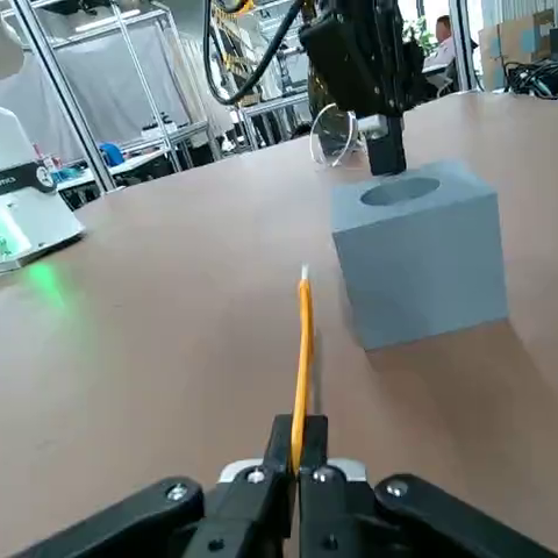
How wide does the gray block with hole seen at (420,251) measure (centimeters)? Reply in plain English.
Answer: The gray block with hole seen at (420,251) has a width of 8.7 cm.
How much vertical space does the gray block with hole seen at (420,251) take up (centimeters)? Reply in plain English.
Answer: The gray block with hole seen at (420,251) stands 8.3 cm high.
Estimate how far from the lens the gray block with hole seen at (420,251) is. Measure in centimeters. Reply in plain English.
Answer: The z-distance from the camera to the gray block with hole seen at (420,251) is 24.5 cm.
